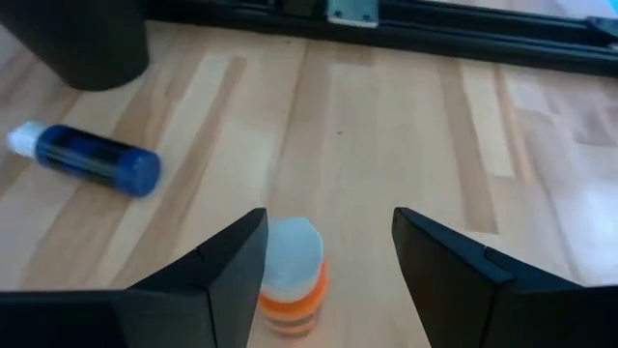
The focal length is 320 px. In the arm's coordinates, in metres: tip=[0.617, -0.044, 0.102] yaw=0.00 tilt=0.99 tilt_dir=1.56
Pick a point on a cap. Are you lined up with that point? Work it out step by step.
Cap: pixel (292, 253)
Going straight down, the gripper lands at: (321, 302)
Error right in the image: about -0.016 m
Error up in the image: about -0.009 m (as if seen from straight overhead; perspective puts the point's pixel above the landing spot)
Image right, in the arm's axes = (cos(yaw), sin(yaw)) = (cos(0.00), sin(0.00)) = (1.000, 0.000)
Image up, in the arm's axes = (-sin(yaw), cos(yaw)) = (0.000, 1.000)
Move = error right * image right + error up * image up = -0.016 * (1.000, 0.000) + (-0.009) * (0.000, 1.000) = (-0.016, -0.009) m
New position = tip + move = (0.617, -0.044) + (-0.016, -0.009) = (0.601, -0.053) m
Length of the move = sqrt((-0.016)^2 + (-0.009)^2) = 0.018 m
Lined up (within 0.02 m)? 0.018 < 0.02, so yes
